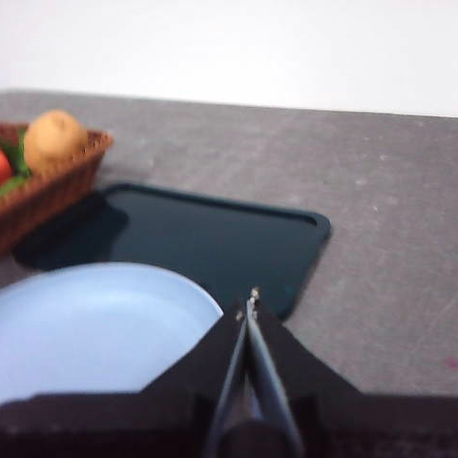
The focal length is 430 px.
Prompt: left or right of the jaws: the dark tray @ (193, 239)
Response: left

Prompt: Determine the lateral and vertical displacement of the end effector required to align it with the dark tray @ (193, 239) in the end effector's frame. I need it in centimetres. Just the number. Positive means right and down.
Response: [-5, 8]

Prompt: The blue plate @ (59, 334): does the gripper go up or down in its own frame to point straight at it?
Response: down

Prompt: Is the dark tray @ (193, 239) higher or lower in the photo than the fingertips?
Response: higher

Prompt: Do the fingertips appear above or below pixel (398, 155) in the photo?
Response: below

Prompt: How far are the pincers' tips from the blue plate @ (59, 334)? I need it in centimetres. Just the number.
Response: 22

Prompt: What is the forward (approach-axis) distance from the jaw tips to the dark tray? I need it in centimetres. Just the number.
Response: 25

